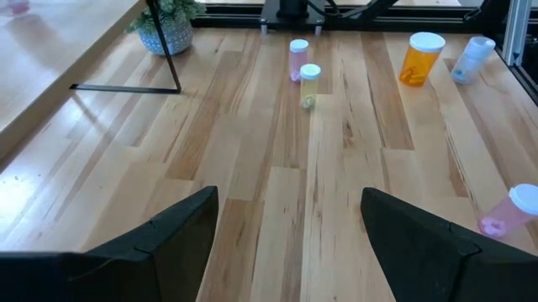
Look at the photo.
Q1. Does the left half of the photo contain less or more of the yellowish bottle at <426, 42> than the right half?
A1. Less.

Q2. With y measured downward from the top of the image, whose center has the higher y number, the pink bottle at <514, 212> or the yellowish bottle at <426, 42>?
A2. The pink bottle.

